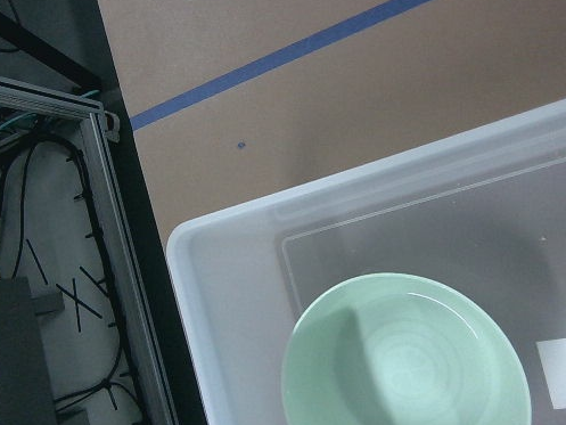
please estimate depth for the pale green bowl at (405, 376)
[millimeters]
305
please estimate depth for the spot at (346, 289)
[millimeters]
280
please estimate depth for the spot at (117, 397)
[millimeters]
1274
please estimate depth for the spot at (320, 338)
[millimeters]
310
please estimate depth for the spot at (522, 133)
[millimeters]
214
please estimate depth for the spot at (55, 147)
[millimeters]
1325
